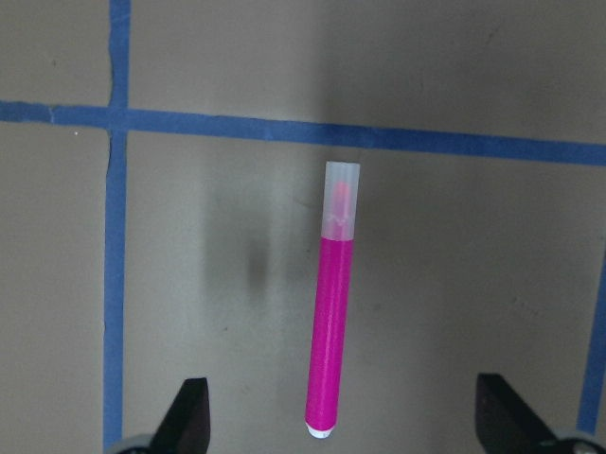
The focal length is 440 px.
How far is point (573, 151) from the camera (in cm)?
20.5
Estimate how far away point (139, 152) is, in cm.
21.0
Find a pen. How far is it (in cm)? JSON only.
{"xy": [332, 340], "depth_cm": 21.0}
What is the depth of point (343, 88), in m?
0.204
